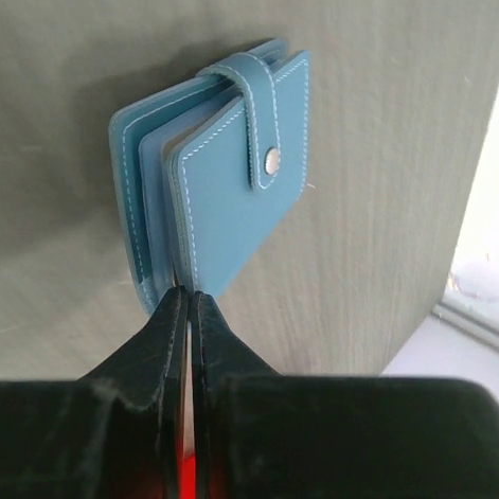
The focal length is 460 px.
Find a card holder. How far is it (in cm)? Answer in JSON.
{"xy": [211, 139], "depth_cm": 13.9}
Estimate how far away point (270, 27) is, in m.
0.187
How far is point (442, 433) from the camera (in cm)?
3.2
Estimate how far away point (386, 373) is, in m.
0.620
